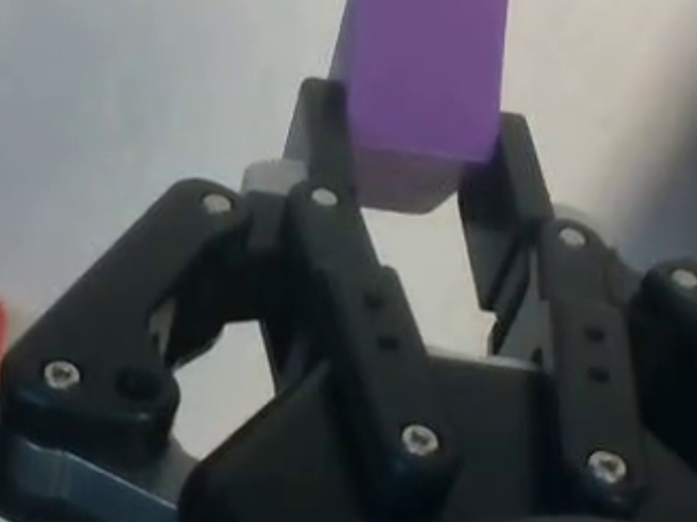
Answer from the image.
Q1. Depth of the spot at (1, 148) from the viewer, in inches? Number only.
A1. 16.0

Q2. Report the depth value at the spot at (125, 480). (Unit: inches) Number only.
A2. 5.8

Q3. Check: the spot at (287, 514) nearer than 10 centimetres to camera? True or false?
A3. false

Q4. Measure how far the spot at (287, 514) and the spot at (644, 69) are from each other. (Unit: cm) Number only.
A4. 30.7

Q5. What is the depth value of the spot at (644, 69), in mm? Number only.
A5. 414

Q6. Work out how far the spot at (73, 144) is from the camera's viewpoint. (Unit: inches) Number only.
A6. 16.0

